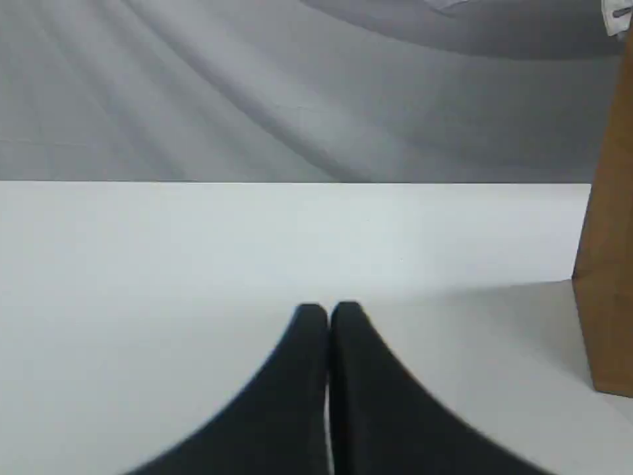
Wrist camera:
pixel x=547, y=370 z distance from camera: 40.9 cm.
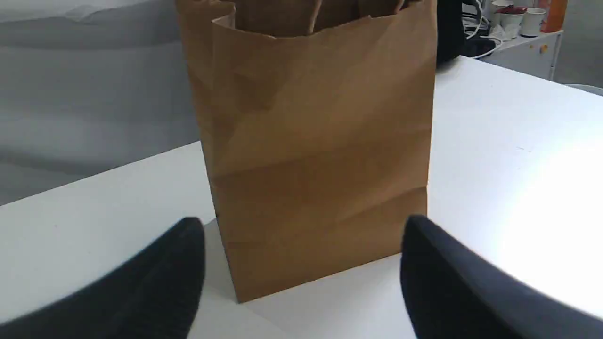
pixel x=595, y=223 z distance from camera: 45.1 cm.
